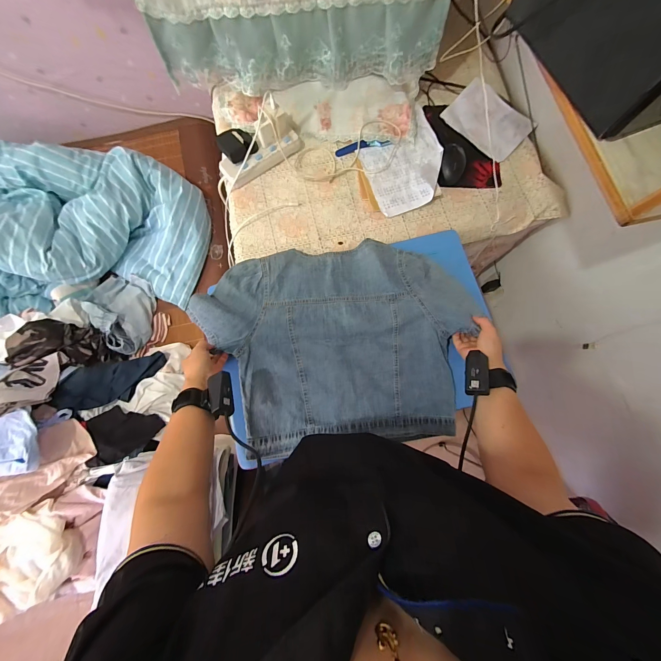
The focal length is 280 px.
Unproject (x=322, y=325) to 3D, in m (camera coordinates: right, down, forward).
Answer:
(-0.018, -0.011, 0.600)

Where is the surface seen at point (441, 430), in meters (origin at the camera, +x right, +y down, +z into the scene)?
(0.223, 0.200, 0.563)

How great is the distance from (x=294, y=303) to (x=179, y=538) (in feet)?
1.398

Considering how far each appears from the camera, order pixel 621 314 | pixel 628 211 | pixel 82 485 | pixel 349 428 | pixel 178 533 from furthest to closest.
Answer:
pixel 82 485 → pixel 621 314 → pixel 349 428 → pixel 628 211 → pixel 178 533

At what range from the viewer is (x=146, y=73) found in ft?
3.171

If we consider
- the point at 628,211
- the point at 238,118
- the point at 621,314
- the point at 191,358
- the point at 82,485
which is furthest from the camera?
the point at 82,485

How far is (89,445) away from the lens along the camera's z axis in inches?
30.42

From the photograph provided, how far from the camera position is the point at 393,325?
59.8 cm

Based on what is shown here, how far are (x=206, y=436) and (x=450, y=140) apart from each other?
34.57 inches

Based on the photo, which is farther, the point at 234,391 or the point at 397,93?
the point at 397,93

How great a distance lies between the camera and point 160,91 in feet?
3.368

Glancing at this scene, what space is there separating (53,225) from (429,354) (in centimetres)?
113.4

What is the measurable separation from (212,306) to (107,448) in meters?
0.569

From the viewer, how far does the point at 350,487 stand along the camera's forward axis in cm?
24.9

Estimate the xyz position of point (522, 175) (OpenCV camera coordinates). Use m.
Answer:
(0.500, -0.402, 0.727)

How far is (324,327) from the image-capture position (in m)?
0.599

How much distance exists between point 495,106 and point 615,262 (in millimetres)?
525

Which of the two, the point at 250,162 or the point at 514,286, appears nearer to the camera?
the point at 250,162

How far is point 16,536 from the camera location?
736 mm

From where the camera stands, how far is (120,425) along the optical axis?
827 millimetres

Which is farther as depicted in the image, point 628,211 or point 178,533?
point 628,211

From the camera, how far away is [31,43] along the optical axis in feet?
2.760

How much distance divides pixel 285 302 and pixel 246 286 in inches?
3.68
